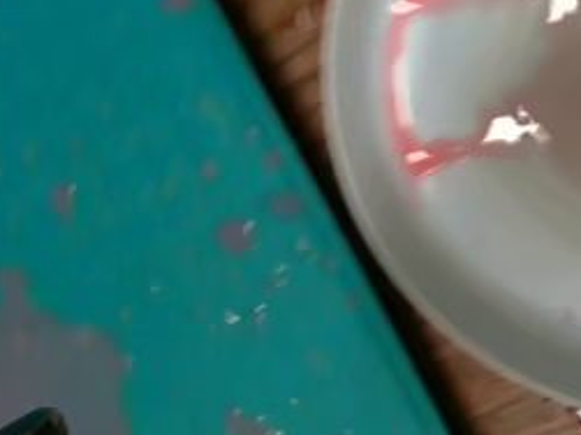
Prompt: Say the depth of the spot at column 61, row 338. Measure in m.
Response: about 0.308 m

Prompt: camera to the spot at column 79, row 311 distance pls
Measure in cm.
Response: about 29.9 cm

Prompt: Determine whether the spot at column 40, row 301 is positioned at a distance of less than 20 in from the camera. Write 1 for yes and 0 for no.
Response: 1

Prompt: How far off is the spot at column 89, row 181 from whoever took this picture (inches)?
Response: about 10.9 in

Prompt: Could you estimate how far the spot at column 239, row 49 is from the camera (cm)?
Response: about 23.3 cm

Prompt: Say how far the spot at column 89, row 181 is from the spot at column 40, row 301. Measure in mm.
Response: about 59 mm

